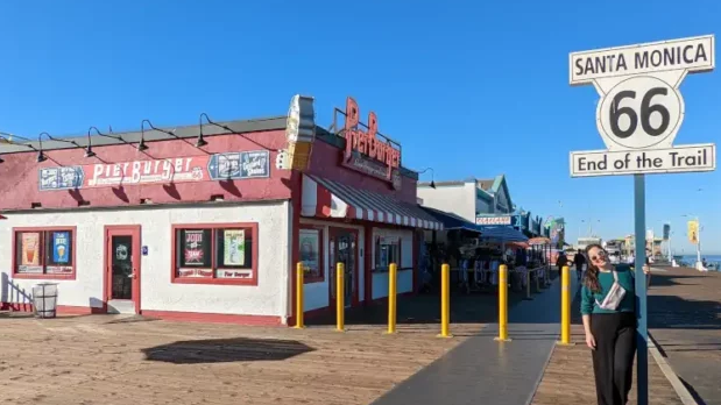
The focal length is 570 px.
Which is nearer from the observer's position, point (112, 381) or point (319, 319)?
point (112, 381)

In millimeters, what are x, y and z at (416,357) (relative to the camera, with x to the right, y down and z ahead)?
(833, 2344, 8398)

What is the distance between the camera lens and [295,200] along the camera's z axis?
12.0 meters

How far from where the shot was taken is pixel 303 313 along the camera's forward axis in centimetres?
1195

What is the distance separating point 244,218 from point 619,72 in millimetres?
8549

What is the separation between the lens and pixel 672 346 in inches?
389

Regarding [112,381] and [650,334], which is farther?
[650,334]

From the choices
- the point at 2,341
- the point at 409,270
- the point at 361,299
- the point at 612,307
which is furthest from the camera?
the point at 409,270

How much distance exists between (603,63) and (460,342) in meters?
5.60

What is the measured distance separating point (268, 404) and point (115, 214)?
931cm

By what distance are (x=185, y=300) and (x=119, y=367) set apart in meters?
5.03

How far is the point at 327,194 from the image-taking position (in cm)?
1209

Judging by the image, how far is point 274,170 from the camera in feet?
39.8

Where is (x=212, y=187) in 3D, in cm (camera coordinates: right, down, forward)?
(-334, -31, 1272)

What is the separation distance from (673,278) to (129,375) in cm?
3523

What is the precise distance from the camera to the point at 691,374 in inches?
298

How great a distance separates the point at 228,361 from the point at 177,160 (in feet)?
21.1

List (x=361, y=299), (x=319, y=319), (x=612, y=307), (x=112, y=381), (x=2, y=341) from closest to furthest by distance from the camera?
(x=612, y=307) < (x=112, y=381) < (x=2, y=341) < (x=319, y=319) < (x=361, y=299)

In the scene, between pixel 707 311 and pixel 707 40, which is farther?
pixel 707 311

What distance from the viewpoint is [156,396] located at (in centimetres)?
619

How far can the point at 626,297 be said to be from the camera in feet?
16.7

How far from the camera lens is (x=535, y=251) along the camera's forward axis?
116 feet

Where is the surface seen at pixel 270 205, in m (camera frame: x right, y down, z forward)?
(-1.92, 0.08, 12.05)
